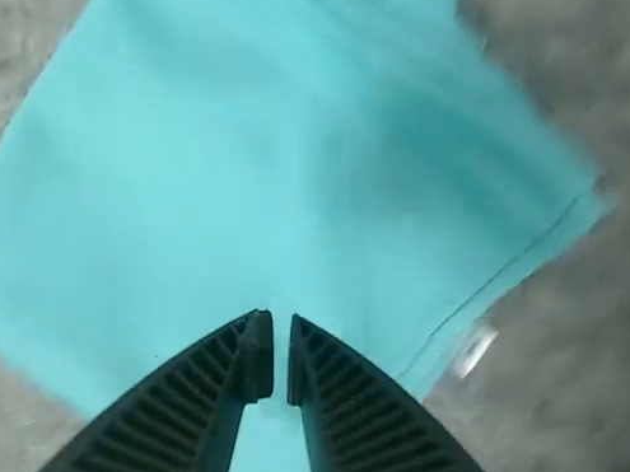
Operator: Depth to the surface at (205, 291), please. Give it in millimetres. Number only.
Robot: 191
Operator: What's the z-distance of the surface at (279, 326) from the camera in millimetres? Number only.
Robot: 193
Operator: Would you say the surface at (189, 247) sits under 82mm away from the camera?
Robot: nope
Operator: what depth is the surface at (547, 178) at
Give it in millimetres. Number only.
Robot: 180
Operator: Where along the depth axis is the surface at (367, 108), counting from the camera in millimetres? Number only.
Robot: 179
Operator: What's the camera's distance to the surface at (600, 204) in millimetres? Number only.
Robot: 181
Operator: Is the surface at (589, 124) more than 100mm from where the picture was taken?
Robot: yep
